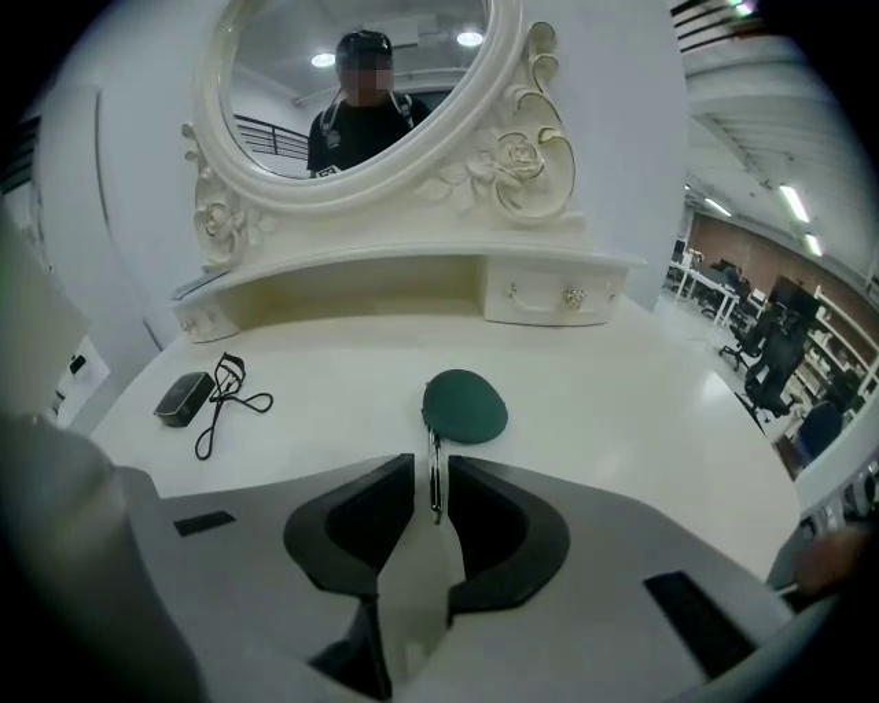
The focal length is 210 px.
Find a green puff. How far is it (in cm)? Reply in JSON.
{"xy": [466, 404], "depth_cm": 12.5}
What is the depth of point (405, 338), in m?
0.219
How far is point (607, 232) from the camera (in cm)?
25.0
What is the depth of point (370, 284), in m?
0.320
